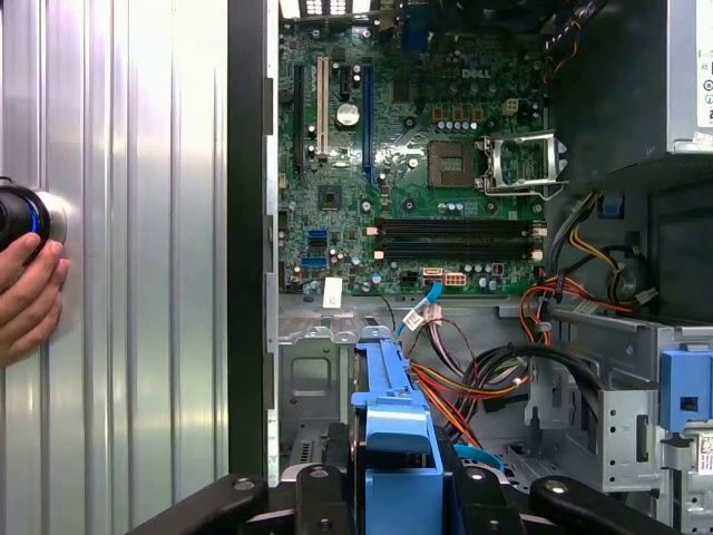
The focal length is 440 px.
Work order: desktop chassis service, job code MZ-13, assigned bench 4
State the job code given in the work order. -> The job code is MZ-13.
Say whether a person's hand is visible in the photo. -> Yes, a hand is visible at the left edge.
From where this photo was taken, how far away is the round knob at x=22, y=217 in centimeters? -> Measured from the camera, the round knob at x=22, y=217 is 36.4cm away.
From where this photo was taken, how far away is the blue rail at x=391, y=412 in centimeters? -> The depth at the blue rail at x=391, y=412 is 12.4cm.
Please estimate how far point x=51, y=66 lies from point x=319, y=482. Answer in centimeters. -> Measured point to point, point x=51, y=66 and point x=319, y=482 are 46.5cm apart.
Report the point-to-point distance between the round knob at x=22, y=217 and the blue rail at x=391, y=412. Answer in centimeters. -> From the round knob at x=22, y=217 to the blue rail at x=391, y=412 it is 38.5cm.
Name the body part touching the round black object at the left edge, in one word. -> Hand
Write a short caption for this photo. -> Gripper working over an open desktop computer
